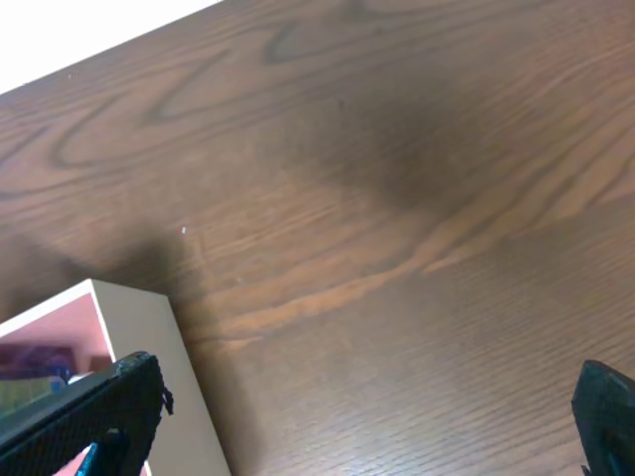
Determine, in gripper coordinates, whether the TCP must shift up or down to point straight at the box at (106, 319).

down

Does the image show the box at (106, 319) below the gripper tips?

no

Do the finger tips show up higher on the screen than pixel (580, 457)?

yes

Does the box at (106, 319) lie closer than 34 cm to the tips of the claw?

yes

